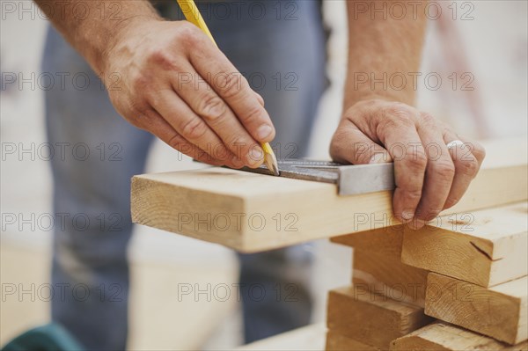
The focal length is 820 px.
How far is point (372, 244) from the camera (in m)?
0.771
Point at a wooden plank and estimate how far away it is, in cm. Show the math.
Pixel: (293, 204)
Edges: (135, 215), (525, 186)
Size in the image = √((525 − 135)² + (215 − 186)²) = 391 px
Actual size ≈ 30.3 cm
Depth = focal length × actual size ÷ size in the image = 820 × 30.3 ÷ 391 = 63.5 cm
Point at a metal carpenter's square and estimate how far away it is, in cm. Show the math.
Pixel: (337, 175)
Edges: (244, 168), (393, 180)
Size in the image = √((393 − 244)² + (180 − 168)²) = 149 px
Actual size ≈ 12.2 cm
Depth = focal length × actual size ÷ size in the image = 820 × 12.2 ÷ 149 = 67.1 cm
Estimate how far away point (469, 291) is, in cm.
69.1
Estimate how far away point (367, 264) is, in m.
0.801
